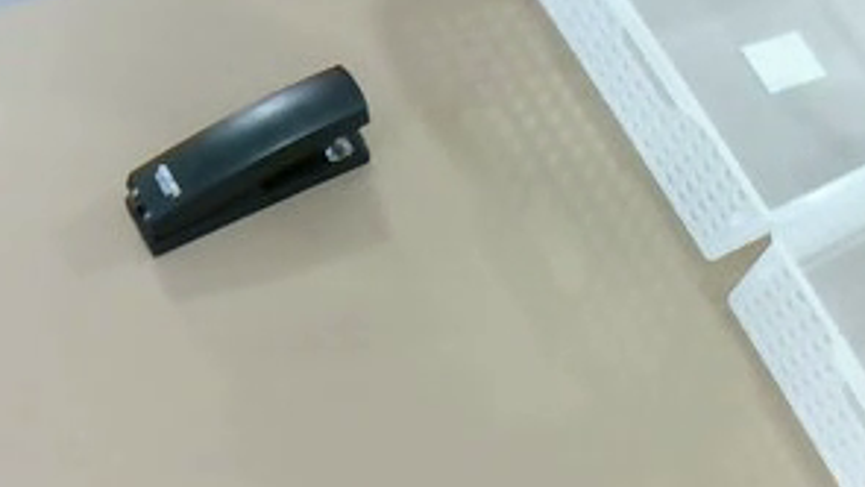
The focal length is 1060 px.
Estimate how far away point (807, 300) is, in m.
0.49
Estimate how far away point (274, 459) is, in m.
0.46
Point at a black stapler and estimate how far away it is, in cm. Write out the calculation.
Position in the image: (291, 139)
Edge pixels: (133, 213), (365, 107)
Size in the image = √((365 - 133)² + (213 - 107)²) = 255 px
Physical size ≈ 11.6 cm
Depth = focal length × physical size / size in the image = 1060 × 11.6 / 255 = 48.2 cm
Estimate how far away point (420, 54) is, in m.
0.56
